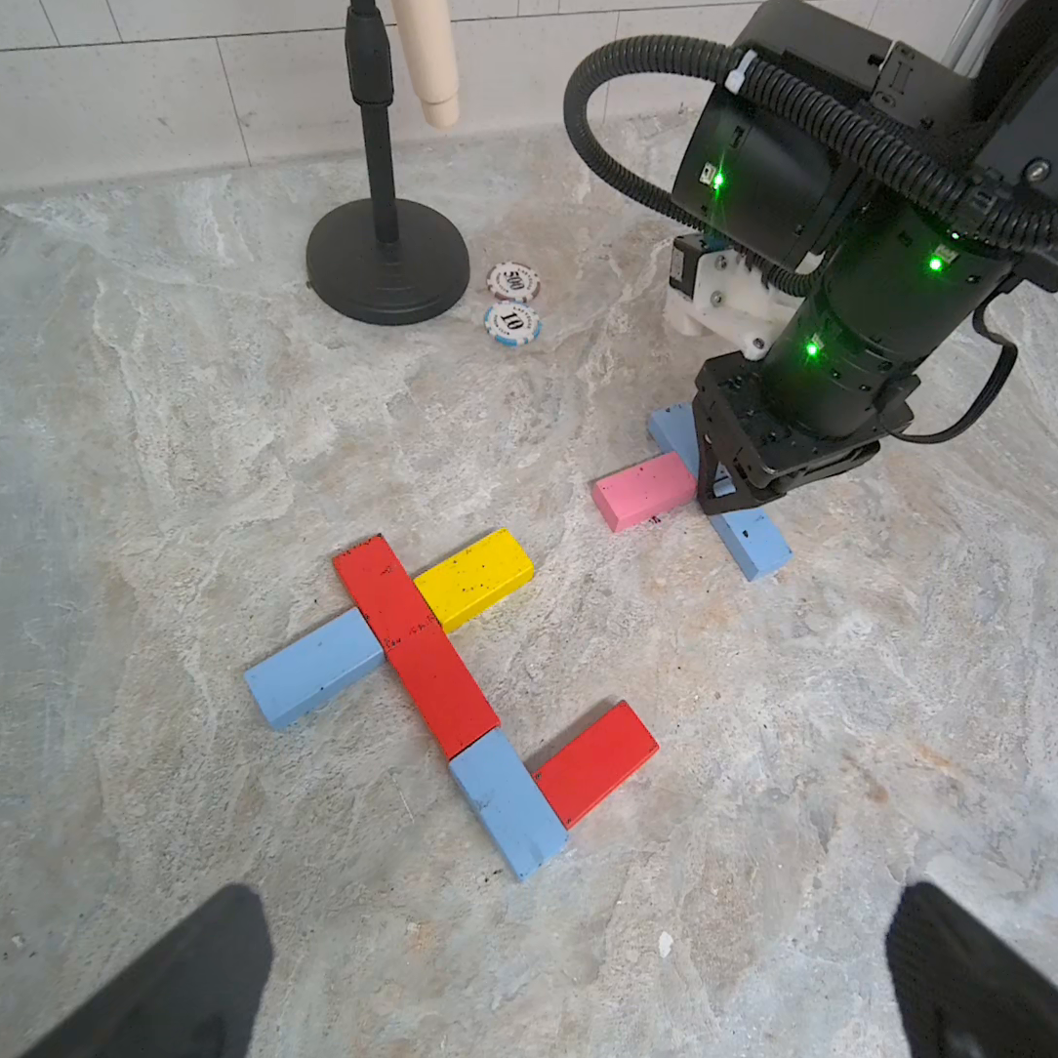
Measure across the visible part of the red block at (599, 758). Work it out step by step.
True size ≈ 5.8 cm
Opposite edges: (549, 804), (641, 722)
Apparent size = √((641 - 549)² + (804 - 722)²) = 123 px
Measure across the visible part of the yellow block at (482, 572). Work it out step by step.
True size ≈ 5.8 cm
Opposite edges: (430, 606), (521, 548)
Apparent size = √((521 - 430)² + (606 - 548)²) = 108 px
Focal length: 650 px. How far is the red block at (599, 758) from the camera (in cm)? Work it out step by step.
Depth = focal length × true size / apparent size = 650 × 5.8 / 123 = 30.7 cm
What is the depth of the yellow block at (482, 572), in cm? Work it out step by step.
Depth = focal length × true size / apparent size = 650 × 5.8 / 108 = 34.9 cm
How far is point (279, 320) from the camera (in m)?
0.44
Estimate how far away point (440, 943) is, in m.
0.28
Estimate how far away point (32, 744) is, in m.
0.30
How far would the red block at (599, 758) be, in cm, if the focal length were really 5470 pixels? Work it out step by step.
Depth = focal length × true size / apparent size = 5470 × 5.8 / 123 = 257.9 cm
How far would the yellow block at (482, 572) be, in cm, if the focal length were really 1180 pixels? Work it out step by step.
Depth = focal length × true size / apparent size = 1180 × 5.8 / 108 = 63.4 cm
